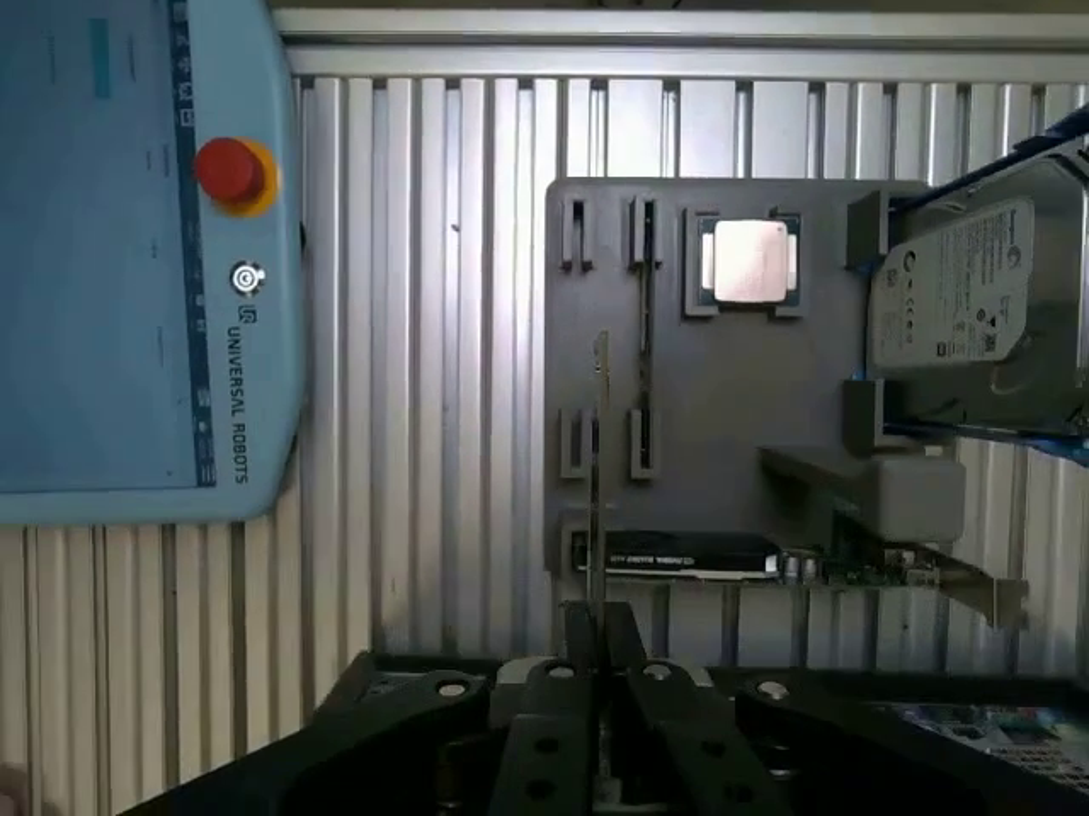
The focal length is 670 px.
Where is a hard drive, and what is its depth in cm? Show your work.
Position in the image: (977, 347)
Endpoints: (977, 184), (977, 434)
Span in the image = 434 − 184 = 250 px
Physical span ≈ 10.0 cm
Depth = focal length × physical span / span in the image = 670 × 10.0 / 250 = 26.8 cm
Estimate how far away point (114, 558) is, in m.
0.381
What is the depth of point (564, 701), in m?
0.098
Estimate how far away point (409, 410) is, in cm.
37.5
